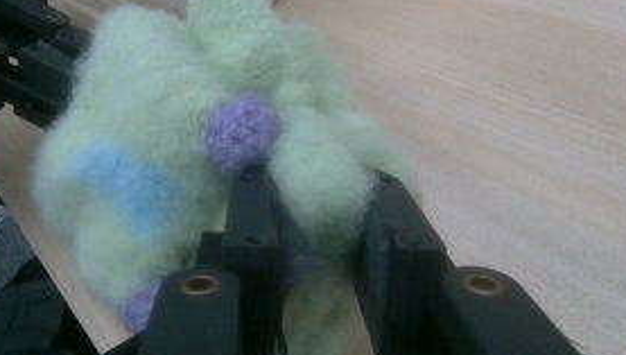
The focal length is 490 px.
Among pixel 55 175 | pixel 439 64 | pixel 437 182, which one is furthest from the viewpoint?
pixel 439 64

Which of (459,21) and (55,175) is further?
(459,21)

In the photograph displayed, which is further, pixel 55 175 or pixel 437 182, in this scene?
pixel 437 182

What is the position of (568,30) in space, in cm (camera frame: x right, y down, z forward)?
(8.5, -4.9, 17.1)

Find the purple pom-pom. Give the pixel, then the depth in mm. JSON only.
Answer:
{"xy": [240, 132], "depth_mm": 88}

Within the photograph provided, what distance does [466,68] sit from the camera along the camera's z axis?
17.7cm

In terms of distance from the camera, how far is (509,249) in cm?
14.1

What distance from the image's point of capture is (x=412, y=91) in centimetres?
18.1

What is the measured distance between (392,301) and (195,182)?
4.1cm

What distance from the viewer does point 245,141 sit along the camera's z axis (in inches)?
3.49

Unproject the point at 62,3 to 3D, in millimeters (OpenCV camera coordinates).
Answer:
(-173, -120, 321)

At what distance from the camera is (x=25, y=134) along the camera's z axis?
25.7 centimetres

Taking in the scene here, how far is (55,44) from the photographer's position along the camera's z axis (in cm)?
15.8

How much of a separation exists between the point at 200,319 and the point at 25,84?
116mm

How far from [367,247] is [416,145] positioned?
9.0 centimetres

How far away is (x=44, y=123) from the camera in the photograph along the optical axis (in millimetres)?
146

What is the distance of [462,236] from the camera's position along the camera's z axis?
0.148 metres

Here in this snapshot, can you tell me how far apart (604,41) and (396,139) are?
71mm
